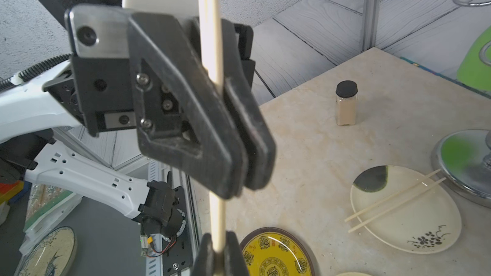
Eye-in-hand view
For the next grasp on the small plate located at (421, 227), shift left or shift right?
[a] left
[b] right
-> b
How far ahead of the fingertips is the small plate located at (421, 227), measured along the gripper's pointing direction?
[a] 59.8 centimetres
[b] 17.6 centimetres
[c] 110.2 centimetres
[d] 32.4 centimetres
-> b
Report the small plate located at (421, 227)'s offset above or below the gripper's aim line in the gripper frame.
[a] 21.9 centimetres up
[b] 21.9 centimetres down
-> b
